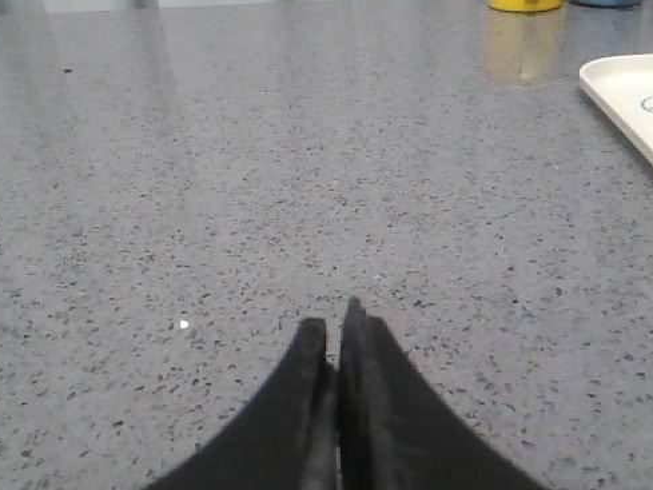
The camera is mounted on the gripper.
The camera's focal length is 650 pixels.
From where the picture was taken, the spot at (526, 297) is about 8.9 inches away.
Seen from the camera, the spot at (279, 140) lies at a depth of 14.1 inches.
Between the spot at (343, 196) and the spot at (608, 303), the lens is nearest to the spot at (608, 303).
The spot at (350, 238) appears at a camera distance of 10.6 inches.
